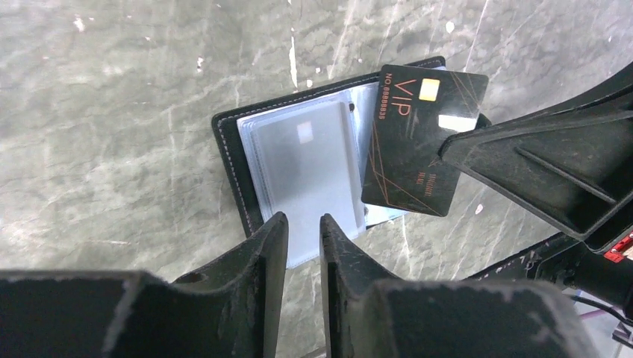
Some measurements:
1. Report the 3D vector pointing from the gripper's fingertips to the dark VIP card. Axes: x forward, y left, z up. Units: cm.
[2.1, -6.6, 6.1]
